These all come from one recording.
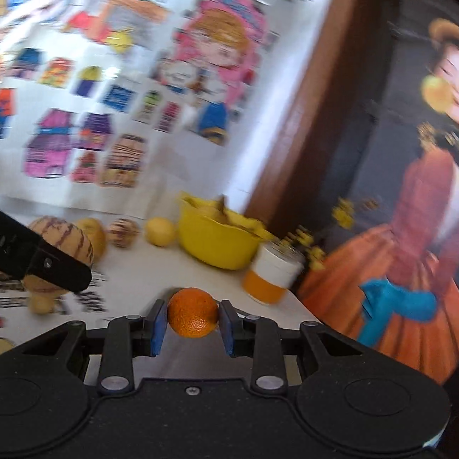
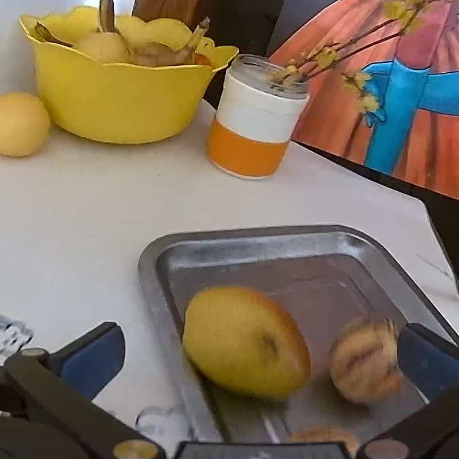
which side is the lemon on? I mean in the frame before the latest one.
left

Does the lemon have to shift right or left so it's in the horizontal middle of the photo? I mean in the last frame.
right

